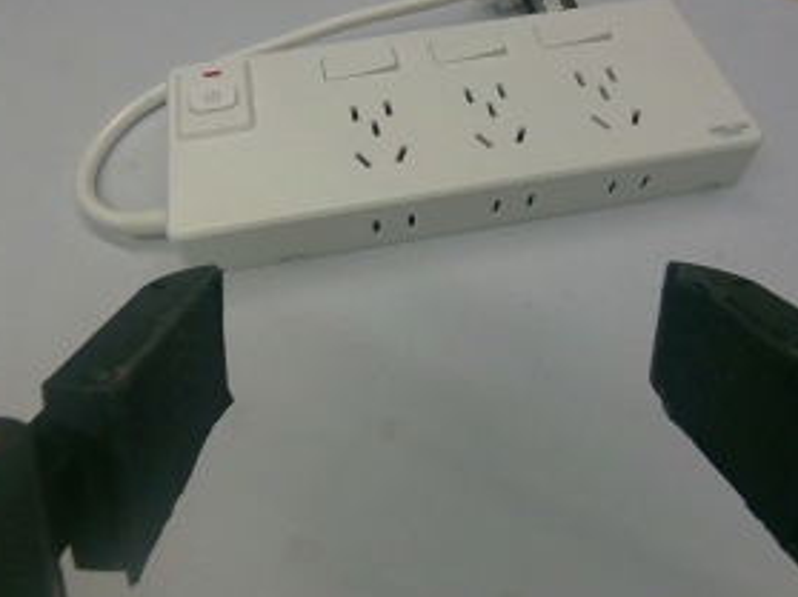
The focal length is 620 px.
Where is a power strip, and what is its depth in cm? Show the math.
Location: (367, 144)
Opposite edges: (170, 174), (726, 86)
Apparent size = √((726 - 170)² + (174 - 86)²) = 563 px
Actual size ≈ 21.0 cm
Depth = focal length · actual size / apparent size = 620 · 21.0 / 563 = 23.1 cm
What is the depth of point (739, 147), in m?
0.221
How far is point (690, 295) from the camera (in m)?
0.089
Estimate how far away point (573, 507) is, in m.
0.181
